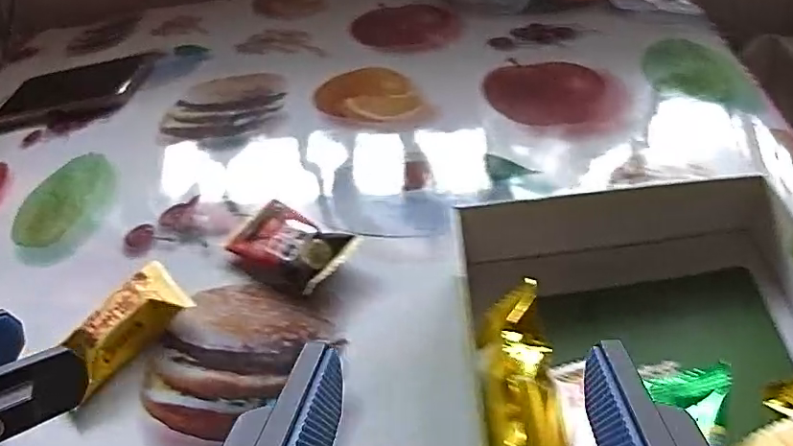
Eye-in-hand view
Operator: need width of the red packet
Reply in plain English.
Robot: It measures about 3.8 centimeters.
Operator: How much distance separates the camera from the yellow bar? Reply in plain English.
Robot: The camera is 22.9 centimeters from the yellow bar.
